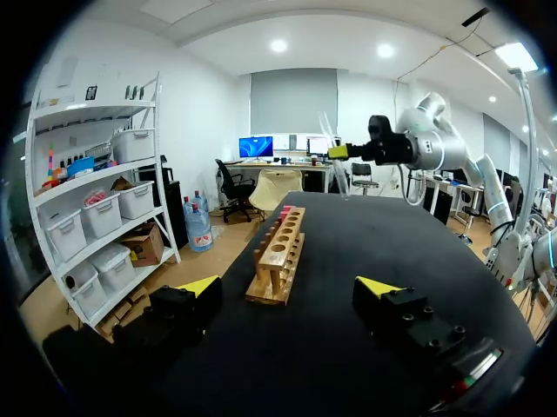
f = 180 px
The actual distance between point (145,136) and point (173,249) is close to 1.03 meters.
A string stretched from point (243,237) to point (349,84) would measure 2.85 meters.
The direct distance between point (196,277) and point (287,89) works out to 2.98 meters.
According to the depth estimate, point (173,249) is 1.46 meters from the camera.
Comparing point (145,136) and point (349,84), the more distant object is point (349,84).
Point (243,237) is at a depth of 2.04 meters.
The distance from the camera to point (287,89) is 2.57 meters.
